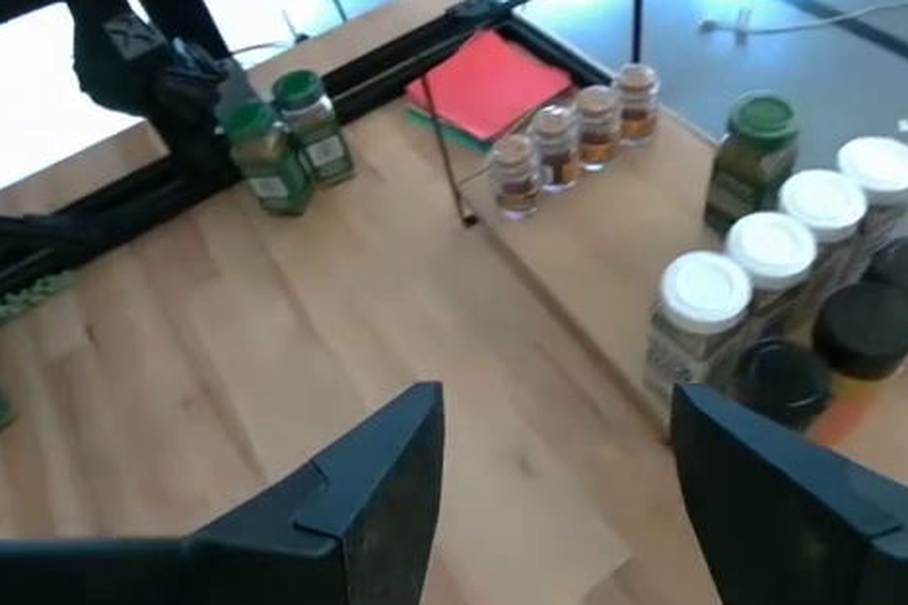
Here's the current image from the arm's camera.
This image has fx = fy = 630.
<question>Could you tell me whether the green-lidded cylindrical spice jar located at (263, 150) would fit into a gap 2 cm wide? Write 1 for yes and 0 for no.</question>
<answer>0</answer>
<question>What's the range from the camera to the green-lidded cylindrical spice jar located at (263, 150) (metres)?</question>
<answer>Roughly 0.554 m</answer>
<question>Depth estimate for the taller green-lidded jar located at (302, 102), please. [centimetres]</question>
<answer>Roughly 55.9 cm</answer>
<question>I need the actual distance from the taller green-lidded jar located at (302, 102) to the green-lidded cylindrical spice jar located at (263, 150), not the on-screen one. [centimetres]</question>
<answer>Roughly 5.5 cm</answer>
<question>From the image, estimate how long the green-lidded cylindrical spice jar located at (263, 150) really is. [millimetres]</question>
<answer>Roughly 107 mm</answer>
